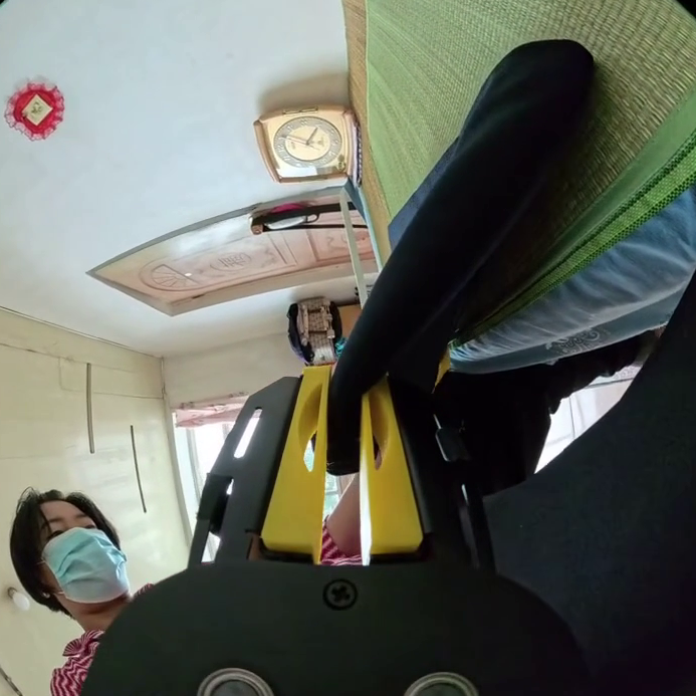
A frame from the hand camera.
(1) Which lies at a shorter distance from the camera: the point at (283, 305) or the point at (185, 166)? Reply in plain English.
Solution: The nearer one is the point at (185, 166).
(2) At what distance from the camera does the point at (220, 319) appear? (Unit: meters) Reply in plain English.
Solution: 3.43 meters.
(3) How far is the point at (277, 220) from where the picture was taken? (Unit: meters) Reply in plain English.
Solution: 1.80 meters or so.
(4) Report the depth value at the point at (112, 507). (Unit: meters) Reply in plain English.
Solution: Looks like 2.60 meters.
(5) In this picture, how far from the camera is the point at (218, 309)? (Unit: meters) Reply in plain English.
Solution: Its depth is about 3.17 meters.
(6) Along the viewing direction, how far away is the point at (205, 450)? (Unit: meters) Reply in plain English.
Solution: Around 4.45 meters.
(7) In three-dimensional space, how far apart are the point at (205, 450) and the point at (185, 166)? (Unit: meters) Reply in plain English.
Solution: Around 4.58 meters.
